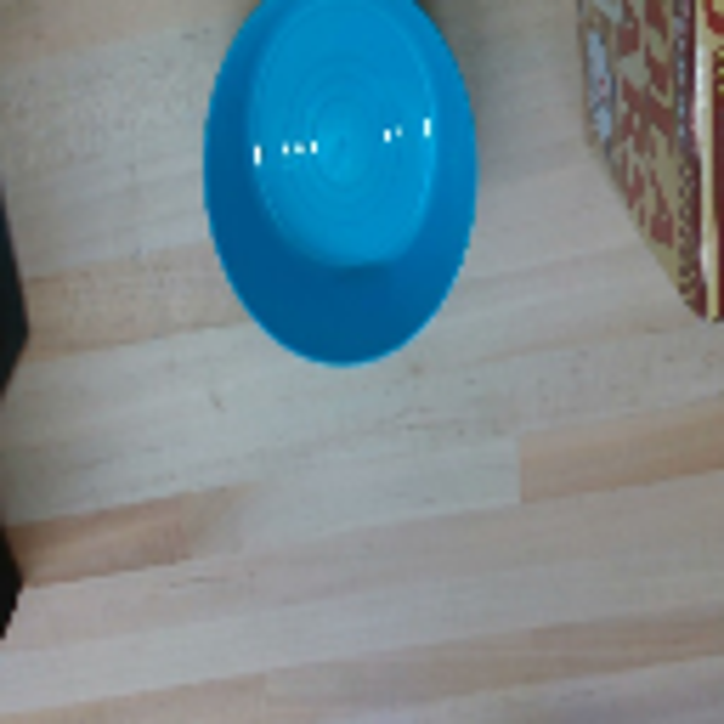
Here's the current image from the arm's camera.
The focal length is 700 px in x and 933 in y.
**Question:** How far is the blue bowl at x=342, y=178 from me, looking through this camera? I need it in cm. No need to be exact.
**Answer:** 37

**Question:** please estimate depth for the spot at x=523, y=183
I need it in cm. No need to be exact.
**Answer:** 36

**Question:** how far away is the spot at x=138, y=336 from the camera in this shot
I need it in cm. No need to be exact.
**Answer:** 40

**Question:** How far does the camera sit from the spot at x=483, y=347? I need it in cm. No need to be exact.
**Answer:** 39

